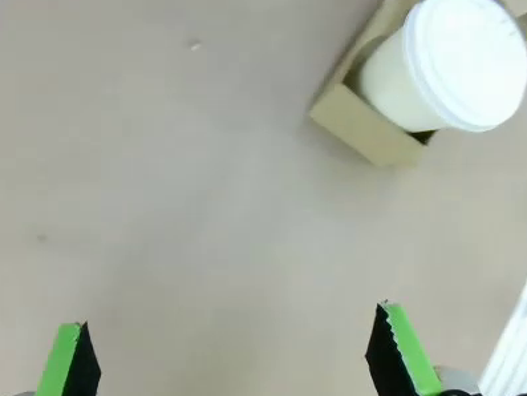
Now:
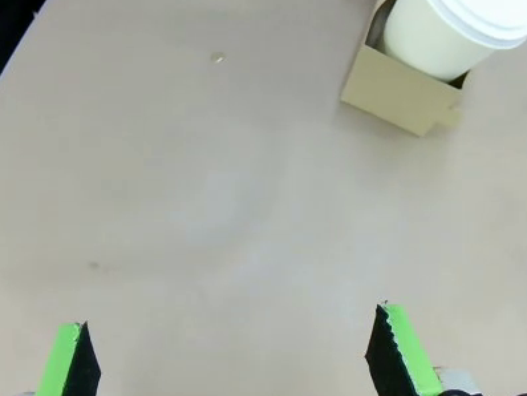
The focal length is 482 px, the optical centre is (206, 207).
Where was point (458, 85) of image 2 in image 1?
[423, 140]
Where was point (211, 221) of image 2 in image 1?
[160, 213]
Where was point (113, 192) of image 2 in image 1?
[69, 167]
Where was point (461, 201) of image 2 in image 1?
[403, 236]
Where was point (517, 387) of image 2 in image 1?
out of view
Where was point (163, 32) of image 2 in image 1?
[146, 7]
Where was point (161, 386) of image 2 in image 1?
hidden
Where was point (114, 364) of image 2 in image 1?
[50, 334]
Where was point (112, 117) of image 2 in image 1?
[79, 89]
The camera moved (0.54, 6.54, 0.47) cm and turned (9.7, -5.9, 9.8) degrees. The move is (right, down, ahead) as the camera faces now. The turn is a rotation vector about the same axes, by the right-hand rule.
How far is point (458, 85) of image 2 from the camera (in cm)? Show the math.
Same point in image 1: (423, 140)
Lens distortion: too large to triangulate
Depth ≈ 33.0 cm
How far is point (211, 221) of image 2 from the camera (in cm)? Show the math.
Same point in image 1: (160, 213)
Lens distortion: small
Without the rotation = (160, 213) rotated by (-9.7, 5.9, -9.8) degrees = (218, 299)
Shift in y = 299 - 221 = 78 px
Pixels from centre = 299 - 207 = 92 px
Depth = (focal length · move down - pixels from centre · move ahead) / shift = (482 · 6.54 - 92 · 0.47) / 78 = (3152.28 - 43.24) / 78 = 3109.04 / 78 = 39.9 cm
